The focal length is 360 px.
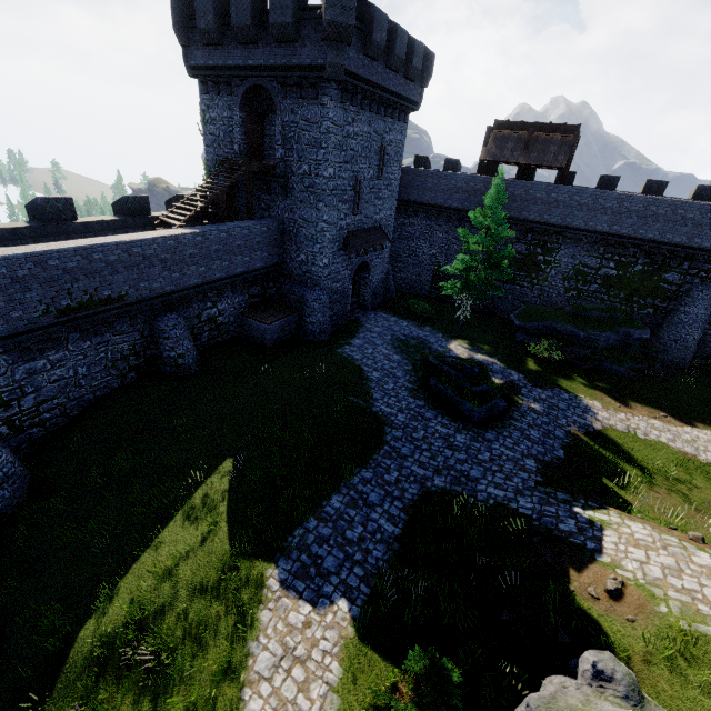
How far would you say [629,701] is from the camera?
6.45m

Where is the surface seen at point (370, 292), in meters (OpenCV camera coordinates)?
(1.20, -5.02, 28.44)

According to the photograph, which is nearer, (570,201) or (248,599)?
(248,599)

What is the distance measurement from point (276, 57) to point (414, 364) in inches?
697

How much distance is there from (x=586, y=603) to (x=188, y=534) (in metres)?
11.2

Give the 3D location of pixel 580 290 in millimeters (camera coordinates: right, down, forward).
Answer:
(17442, -5039, 27562)

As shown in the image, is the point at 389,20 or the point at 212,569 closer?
the point at 212,569

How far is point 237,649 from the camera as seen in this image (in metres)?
8.70

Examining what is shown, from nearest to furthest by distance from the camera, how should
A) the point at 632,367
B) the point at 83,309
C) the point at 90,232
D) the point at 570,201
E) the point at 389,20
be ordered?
the point at 83,309, the point at 90,232, the point at 389,20, the point at 632,367, the point at 570,201

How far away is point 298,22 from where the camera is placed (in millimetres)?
16672

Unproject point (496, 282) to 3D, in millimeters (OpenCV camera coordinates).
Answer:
(12057, -6243, 30500)

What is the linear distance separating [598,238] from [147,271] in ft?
94.2

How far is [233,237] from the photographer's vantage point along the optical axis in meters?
19.1

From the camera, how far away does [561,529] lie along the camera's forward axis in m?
10.4

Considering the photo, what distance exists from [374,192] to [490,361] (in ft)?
45.0

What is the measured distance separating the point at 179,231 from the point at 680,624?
20947mm

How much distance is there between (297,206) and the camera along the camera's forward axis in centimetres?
2111

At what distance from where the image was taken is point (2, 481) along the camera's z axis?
12344 mm

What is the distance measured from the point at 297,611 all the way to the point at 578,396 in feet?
60.2

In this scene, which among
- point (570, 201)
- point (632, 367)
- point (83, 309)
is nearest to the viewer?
point (83, 309)

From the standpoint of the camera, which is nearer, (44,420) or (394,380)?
(44,420)

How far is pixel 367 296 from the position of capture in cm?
2850

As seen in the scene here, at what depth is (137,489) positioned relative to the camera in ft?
42.3
